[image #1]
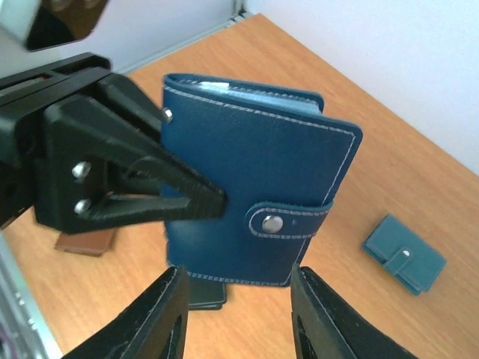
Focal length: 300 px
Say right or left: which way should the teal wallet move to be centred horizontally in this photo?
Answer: Left.
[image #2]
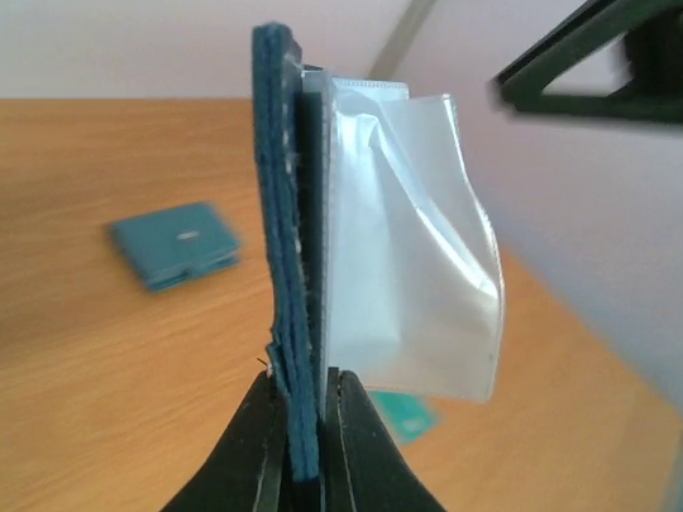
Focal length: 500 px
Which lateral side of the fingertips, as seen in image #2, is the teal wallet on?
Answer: Left.
